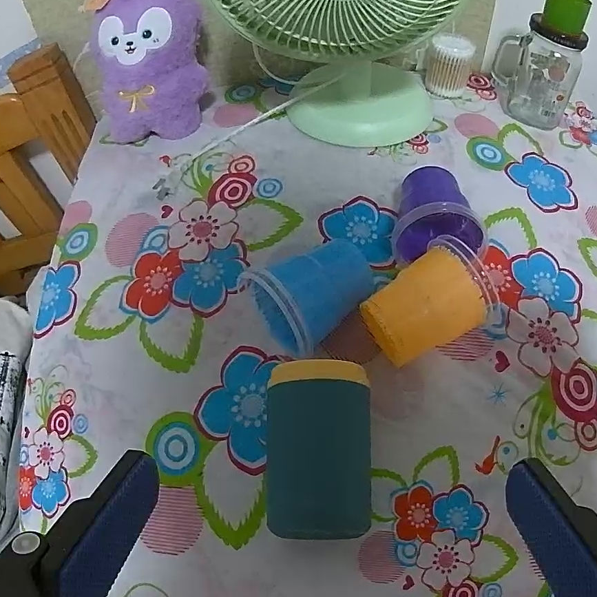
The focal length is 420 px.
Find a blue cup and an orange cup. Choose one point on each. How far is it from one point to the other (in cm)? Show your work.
Blue cup: pixel (304, 292), depth ≈ 28.1 cm
Orange cup: pixel (442, 296), depth ≈ 27.9 cm
Difference in the image plane ≈ 9.3 cm
Depth difference = 28.1 − 27.9 = 0.2 cm
Distance = √(difference in the image plane² + depth difference²) = √(9.3² + 0.2²) = 9.3 cm
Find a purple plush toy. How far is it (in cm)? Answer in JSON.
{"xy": [147, 29], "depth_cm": 34.1}
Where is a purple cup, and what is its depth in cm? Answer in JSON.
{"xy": [434, 208], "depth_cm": 29.9}
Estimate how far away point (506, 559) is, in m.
0.257
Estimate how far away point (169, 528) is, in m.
0.273
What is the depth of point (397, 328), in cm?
28.0
